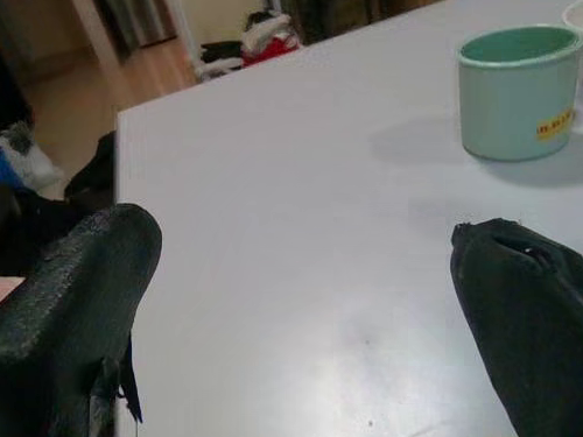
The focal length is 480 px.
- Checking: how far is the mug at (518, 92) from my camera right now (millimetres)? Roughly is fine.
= 337
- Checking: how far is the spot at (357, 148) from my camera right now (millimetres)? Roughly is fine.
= 445
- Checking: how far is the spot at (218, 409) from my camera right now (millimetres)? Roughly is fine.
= 258
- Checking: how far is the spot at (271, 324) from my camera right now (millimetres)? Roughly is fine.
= 298
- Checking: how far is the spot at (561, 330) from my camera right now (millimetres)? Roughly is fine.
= 71
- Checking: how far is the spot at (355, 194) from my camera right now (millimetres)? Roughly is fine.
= 390
